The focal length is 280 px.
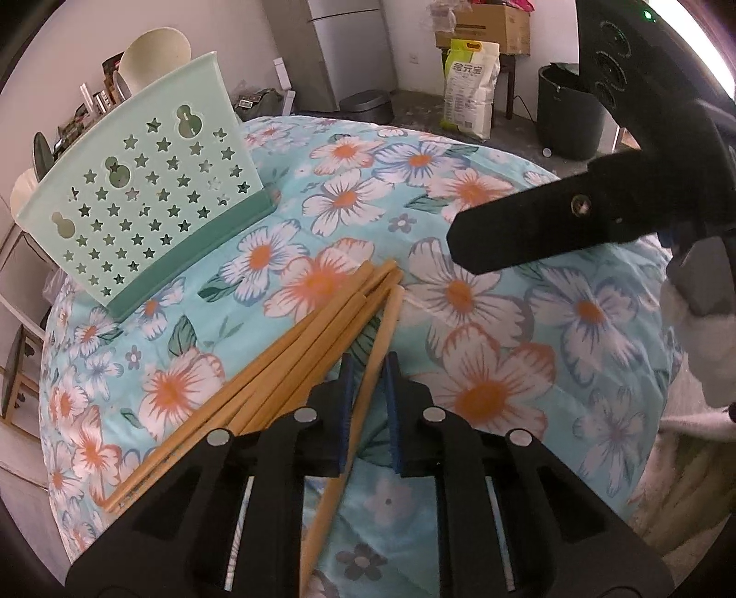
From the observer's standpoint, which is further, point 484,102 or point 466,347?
point 484,102

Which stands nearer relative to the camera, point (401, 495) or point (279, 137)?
point (401, 495)

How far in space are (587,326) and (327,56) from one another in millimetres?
1976

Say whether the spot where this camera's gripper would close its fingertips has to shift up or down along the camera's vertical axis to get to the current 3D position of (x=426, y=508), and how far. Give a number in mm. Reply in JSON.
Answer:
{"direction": "down", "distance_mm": 44}

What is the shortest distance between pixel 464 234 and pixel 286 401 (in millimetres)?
94

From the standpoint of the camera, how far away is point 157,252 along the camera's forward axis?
17.3 cm

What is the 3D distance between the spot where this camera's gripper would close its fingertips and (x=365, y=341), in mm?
13

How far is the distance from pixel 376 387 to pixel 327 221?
0.381ft

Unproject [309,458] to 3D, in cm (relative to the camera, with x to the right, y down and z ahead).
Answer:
(-1.6, 4.3, 6.3)

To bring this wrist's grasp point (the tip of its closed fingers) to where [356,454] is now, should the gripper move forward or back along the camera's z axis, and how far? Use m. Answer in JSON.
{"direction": "back", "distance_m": 0.033}

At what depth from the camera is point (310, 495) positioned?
0.291 ft

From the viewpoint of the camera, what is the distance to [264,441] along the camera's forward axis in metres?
0.064

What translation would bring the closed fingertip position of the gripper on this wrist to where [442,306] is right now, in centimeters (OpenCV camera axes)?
(3.5, -2.8, 0.2)

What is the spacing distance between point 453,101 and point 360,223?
4.462 feet

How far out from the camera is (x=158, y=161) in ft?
0.438

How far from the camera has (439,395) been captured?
0.350 feet

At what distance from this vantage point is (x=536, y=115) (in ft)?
4.025

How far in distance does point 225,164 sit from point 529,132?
1621mm

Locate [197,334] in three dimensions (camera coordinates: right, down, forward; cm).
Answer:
(-10.5, 2.6, 14.8)

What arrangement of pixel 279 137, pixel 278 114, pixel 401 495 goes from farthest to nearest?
1. pixel 278 114
2. pixel 279 137
3. pixel 401 495

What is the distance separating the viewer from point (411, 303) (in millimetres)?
136

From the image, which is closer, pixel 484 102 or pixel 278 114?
pixel 484 102

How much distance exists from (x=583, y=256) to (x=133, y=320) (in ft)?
1.051

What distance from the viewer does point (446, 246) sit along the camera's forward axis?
153 millimetres

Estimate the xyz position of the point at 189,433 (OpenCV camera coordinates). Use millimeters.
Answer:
(-83, 65, 98)

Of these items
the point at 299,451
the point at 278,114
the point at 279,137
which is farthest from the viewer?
the point at 278,114

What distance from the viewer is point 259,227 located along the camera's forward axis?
0.198 metres
